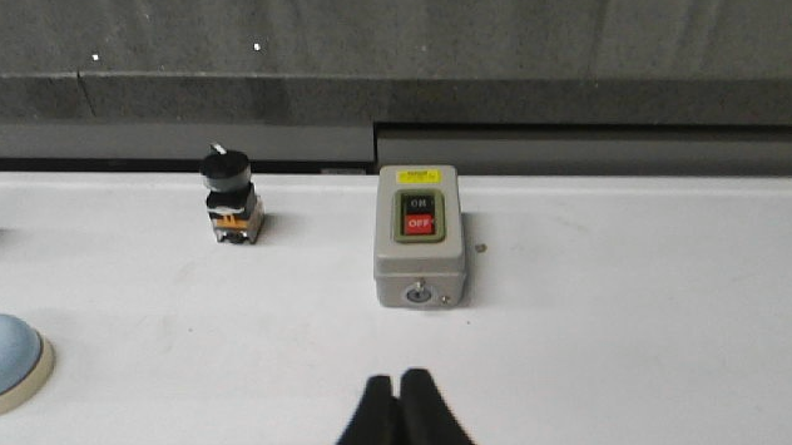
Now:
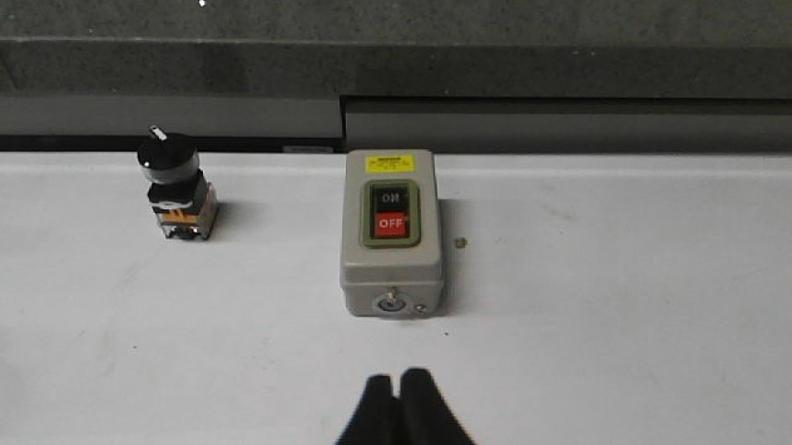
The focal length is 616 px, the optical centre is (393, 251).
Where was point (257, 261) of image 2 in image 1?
[298, 263]
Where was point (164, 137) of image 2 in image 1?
[224, 152]
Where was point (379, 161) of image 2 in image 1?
[408, 174]
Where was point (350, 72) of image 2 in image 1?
[383, 101]
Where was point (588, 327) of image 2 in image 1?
[597, 320]
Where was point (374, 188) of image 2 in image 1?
[404, 195]
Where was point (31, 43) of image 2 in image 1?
[113, 76]
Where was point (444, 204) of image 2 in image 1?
[466, 216]
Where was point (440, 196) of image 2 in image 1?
[463, 209]
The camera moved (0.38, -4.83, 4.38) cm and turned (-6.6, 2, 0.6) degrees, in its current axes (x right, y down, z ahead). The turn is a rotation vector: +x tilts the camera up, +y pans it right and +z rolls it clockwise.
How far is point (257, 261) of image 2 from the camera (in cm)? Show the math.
In image 1: (298, 263)
Lens distortion: small
With the camera's turn undone = (298, 263) rotated by (6.6, -2, -0.6) degrees = (275, 193)
Disparity in y = 193 - 261 = -68 px
Pixels from centre = 193 - 251 = -58 px
Depth = (focal length * move down - pixels from centre * move ahead) / disparity = (616 * (-4.83) - (-58) * 4.38) / (-68) = (-2975.28 - (-254.04)) / (-68) = -2721.24 / (-68) = 40.0 cm
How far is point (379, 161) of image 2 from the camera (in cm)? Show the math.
In image 1: (408, 174)
Lens distortion: small
With the camera's turn undone = (408, 174) rotated by (6.6, -2, -0.6) degrees = (385, 101)
Disparity in y = 101 - 161 = -60 px
Pixels from centre = 101 - 251 = -150 px
Depth = (focal length * move down - pixels from centre * move ahead) / disparity = (616 * (-4.83) - (-150) * 4.38) / (-60) = (-2975.28 - (-657)) / (-60) = -2318.28 / (-60) = 38.6 cm
